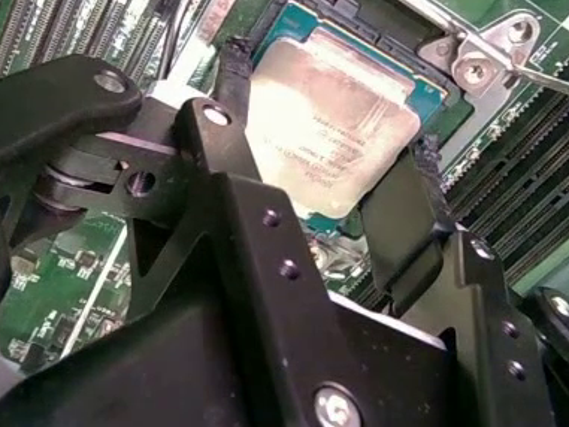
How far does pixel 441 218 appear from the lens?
0.410ft

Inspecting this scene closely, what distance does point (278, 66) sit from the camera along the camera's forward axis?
0.133 meters

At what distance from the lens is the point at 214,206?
0.086m

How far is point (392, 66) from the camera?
13.6 cm

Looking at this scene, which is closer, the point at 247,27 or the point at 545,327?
the point at 545,327

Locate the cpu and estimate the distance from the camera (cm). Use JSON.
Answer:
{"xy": [324, 129], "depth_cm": 14.2}

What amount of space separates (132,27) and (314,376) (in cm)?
10.2

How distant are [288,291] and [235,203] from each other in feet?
0.051

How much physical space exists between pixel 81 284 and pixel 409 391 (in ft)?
0.456

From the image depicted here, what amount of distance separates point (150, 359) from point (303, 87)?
0.282 feet

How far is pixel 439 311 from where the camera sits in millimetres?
106

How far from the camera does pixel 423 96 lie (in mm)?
143

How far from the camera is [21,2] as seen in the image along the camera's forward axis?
0.430 ft

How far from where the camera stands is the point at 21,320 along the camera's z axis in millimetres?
205

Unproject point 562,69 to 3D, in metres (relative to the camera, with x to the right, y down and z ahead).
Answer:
(0.068, -0.035, 0.144)

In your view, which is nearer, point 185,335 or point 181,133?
point 185,335

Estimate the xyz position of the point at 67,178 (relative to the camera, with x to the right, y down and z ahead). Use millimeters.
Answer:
(-37, -6, 99)

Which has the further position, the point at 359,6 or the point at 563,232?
the point at 563,232
